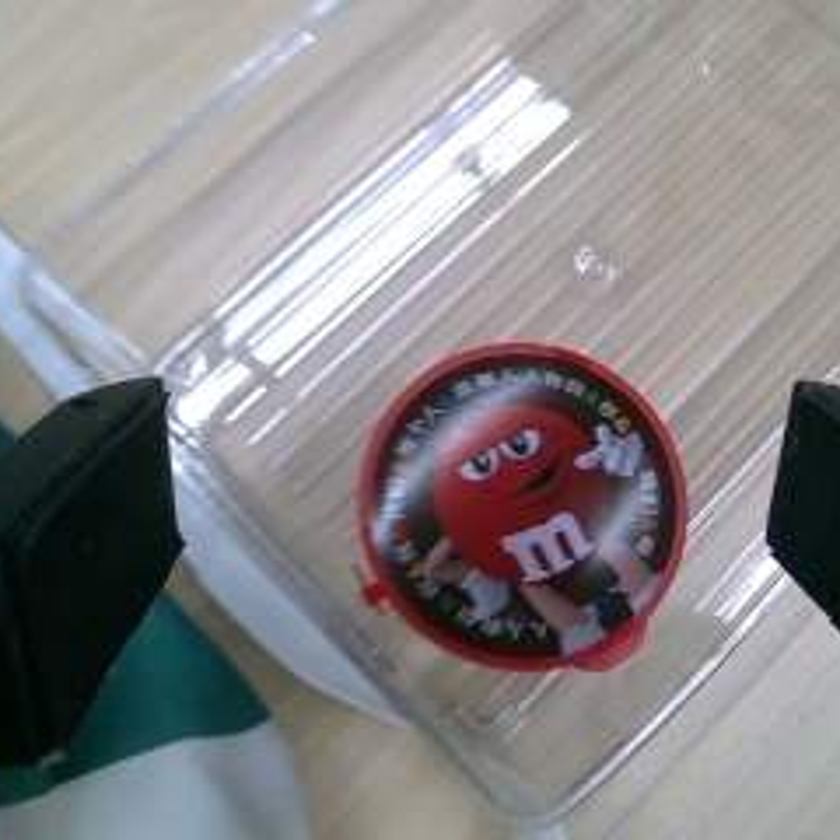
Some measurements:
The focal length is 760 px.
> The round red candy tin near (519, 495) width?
6.1 centimetres
